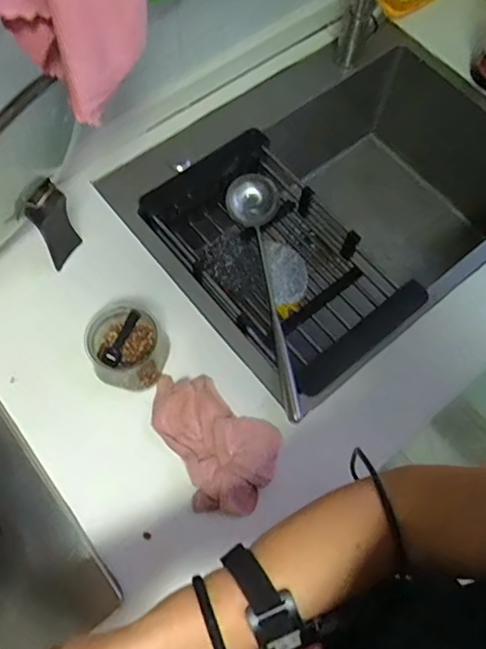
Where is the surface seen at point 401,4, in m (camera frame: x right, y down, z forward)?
(0.266, -0.536, 0.841)

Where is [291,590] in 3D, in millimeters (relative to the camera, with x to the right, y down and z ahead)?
(35, 194, 365)

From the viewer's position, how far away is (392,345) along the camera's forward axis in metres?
0.713

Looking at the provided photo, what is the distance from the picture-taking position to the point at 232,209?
2.726 ft

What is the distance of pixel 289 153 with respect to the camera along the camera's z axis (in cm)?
135.3

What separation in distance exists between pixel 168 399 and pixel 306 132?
88.9cm

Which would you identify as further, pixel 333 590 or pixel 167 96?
pixel 167 96

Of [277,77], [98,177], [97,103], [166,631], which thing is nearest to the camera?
[166,631]

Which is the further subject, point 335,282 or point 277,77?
point 277,77

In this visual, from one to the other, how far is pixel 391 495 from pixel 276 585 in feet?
0.355

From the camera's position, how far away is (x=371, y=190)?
107.9 centimetres

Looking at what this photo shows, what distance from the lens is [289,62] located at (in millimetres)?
1000

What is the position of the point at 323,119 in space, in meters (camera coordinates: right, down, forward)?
(0.190, -0.483, 1.183)

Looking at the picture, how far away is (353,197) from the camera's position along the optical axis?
1.116m

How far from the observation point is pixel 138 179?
0.757 m

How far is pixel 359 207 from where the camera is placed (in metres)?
1.142

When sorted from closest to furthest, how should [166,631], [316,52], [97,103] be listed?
1. [166,631]
2. [97,103]
3. [316,52]

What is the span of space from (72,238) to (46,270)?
2.75 inches

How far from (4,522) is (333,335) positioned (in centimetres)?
50.6

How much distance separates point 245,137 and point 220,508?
22.64 inches

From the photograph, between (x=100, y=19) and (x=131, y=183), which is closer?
(x=100, y=19)

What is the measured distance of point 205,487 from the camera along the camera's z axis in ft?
1.891

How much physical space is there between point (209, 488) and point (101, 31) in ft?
1.504
